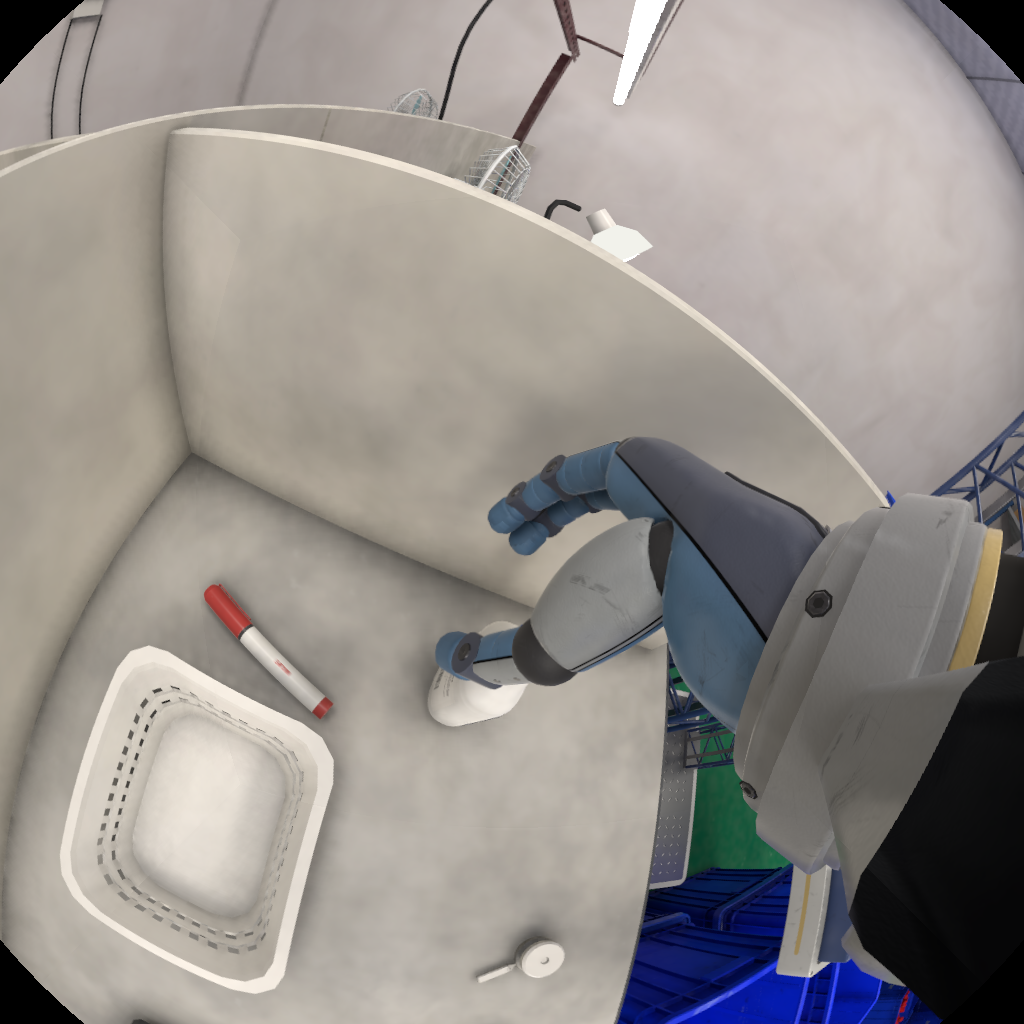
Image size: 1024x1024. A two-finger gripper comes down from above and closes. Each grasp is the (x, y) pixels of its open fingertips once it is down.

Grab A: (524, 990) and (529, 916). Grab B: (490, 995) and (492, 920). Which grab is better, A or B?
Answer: A

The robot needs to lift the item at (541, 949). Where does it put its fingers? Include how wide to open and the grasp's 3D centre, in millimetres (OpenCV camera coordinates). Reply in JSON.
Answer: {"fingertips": [[529, 919], [530, 987]], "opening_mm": 79, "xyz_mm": [15, 370, 187]}

